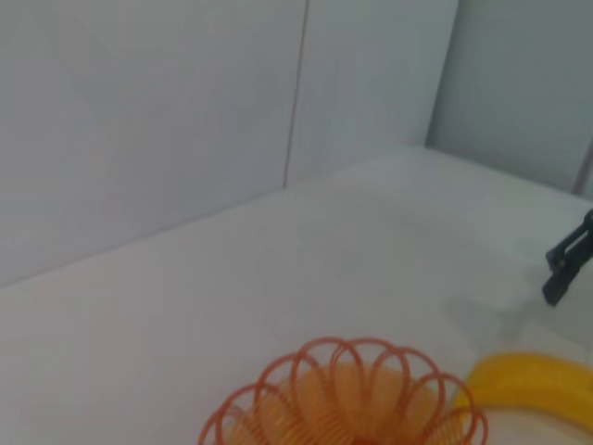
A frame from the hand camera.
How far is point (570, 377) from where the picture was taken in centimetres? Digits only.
40.8
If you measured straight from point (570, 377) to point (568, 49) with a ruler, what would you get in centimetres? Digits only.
55.0
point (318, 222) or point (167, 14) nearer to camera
point (167, 14)
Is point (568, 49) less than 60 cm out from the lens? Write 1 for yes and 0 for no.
0
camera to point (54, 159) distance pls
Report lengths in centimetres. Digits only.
43.2
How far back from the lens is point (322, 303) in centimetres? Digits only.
48.2
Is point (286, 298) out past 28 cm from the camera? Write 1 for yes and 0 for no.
1
